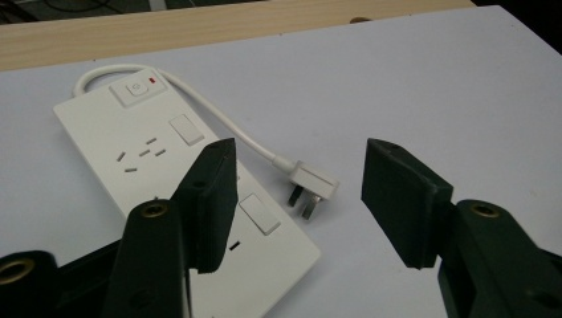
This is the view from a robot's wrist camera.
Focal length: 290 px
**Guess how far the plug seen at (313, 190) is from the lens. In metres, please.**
0.209 metres.

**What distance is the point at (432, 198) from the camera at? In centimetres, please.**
7.5 centimetres.

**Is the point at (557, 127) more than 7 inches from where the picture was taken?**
Yes.

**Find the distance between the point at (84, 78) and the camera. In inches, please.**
9.9 inches.

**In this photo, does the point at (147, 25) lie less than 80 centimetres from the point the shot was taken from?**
Yes.

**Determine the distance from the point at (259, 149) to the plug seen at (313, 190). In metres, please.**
0.056 metres.

